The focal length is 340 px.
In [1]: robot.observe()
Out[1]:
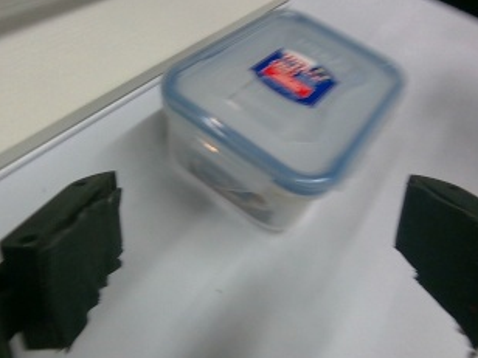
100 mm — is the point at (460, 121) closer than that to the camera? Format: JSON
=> {"value": false}
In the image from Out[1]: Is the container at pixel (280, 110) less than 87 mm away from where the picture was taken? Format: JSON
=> {"value": false}
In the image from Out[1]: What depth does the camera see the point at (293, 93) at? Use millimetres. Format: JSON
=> {"value_mm": 158}
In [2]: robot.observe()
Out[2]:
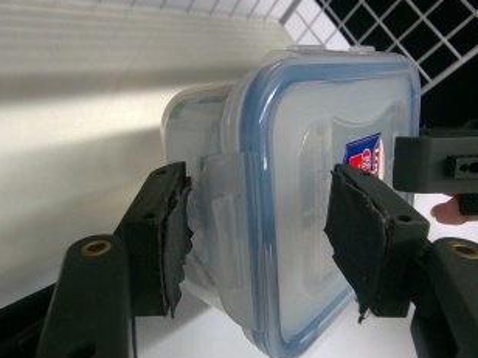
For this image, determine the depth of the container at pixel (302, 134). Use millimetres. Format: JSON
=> {"value_mm": 99}
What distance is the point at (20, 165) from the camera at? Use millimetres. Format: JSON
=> {"value_mm": 142}
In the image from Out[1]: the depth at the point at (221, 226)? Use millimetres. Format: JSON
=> {"value_mm": 168}
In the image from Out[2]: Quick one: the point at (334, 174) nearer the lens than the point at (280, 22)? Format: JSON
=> {"value": true}
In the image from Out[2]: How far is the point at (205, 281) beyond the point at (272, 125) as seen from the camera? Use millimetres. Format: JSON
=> {"value_mm": 31}
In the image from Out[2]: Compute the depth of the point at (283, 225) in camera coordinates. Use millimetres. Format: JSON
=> {"value_mm": 96}
